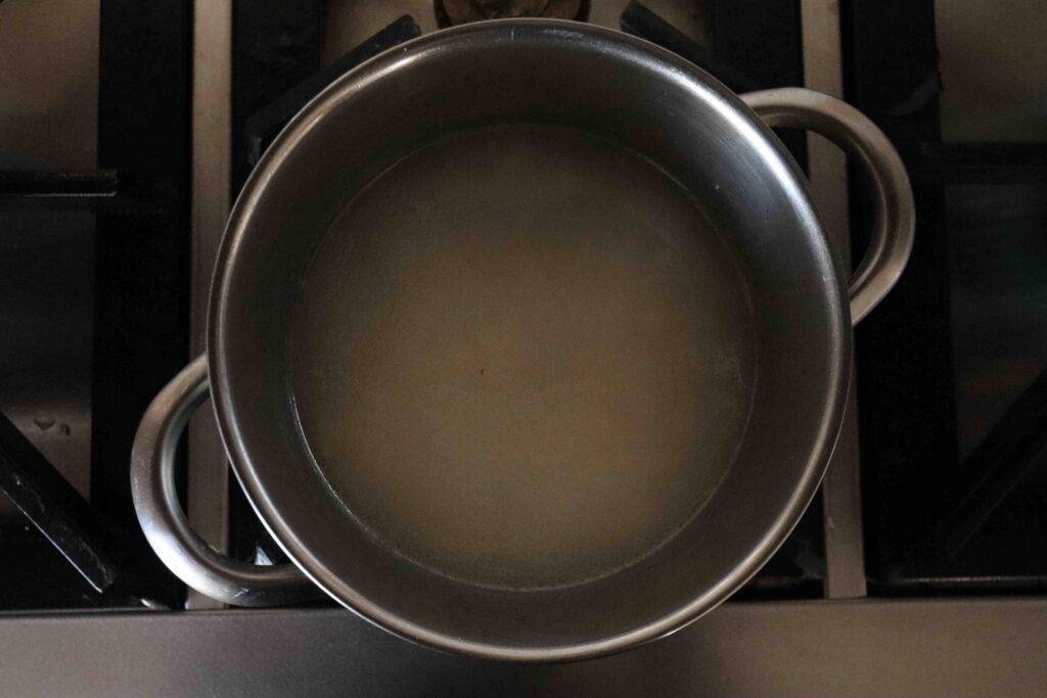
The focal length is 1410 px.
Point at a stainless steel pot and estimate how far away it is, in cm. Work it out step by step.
Pixel: (607, 109)
Opposite edges: (141, 512), (896, 156)
Apparent span = √((896 − 141)² + (512 − 156)²) = 835 px
Physical span ≈ 32.1 cm
Depth = focal length × physical span ÷ apparent span = 1410 × 32.1 ÷ 835 = 54.2 cm
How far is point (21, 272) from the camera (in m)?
0.589
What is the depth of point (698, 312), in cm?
60.1
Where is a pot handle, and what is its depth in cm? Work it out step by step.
Pixel: (173, 517)
Opposite edges: (149, 404), (244, 605)
Apparent span = √((244 − 149)² + (605 − 404)²) = 222 px
Physical span ≈ 8.1 cm
Depth = focal length × physical span ÷ apparent span = 1410 × 8.1 ÷ 222 = 51.4 cm
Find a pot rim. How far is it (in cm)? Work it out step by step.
Pixel: (286, 531)
Opposite edges: (275, 139), (757, 568)
Apparent span = √((757 − 275)² + (568 − 139)²) = 645 px
Physical span ≈ 23.6 cm
Depth = focal length × physical span ÷ apparent span = 1410 × 23.6 ÷ 645 = 51.6 cm
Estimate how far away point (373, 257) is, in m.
0.603
